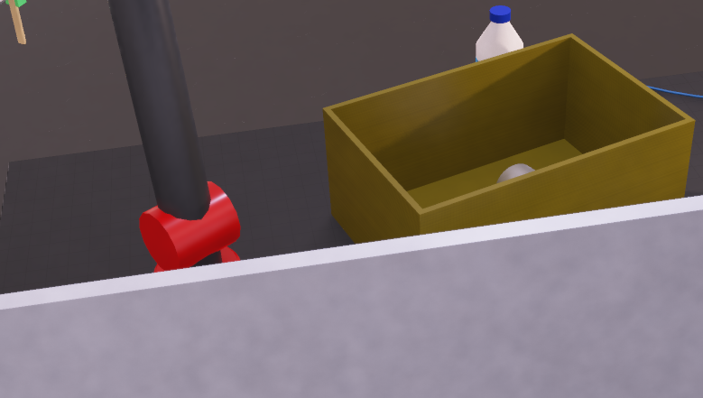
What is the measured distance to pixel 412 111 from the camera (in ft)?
4.986

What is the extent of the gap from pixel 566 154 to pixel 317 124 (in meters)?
0.380

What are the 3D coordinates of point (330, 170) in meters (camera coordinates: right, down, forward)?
(-0.027, -0.038, 1.507)

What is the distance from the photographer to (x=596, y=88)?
155.5 cm

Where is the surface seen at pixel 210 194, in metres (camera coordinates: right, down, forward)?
(-0.169, -0.005, 1.378)

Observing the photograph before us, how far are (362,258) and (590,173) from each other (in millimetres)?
469

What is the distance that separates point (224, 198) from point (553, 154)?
51.8 cm

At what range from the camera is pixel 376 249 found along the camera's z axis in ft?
3.260

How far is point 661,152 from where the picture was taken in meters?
1.393

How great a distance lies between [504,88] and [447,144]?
11.0cm

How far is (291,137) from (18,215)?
0.410 metres

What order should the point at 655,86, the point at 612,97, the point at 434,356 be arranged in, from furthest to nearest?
the point at 655,86 > the point at 612,97 > the point at 434,356

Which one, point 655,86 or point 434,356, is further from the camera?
point 655,86

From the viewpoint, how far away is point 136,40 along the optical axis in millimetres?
1225

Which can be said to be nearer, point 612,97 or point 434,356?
point 434,356

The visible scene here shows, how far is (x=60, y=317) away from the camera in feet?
3.190

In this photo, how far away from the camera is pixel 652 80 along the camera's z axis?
70.68 inches

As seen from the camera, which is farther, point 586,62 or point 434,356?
point 586,62

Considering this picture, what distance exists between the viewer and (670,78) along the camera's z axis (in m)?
1.797

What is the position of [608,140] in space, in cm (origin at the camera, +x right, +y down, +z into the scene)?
(35.2, -8.0, 156.5)

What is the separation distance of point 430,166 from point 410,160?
1.46 inches

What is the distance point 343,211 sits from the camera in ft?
4.957

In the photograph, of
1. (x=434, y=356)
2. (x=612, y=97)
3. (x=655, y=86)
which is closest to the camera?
(x=434, y=356)
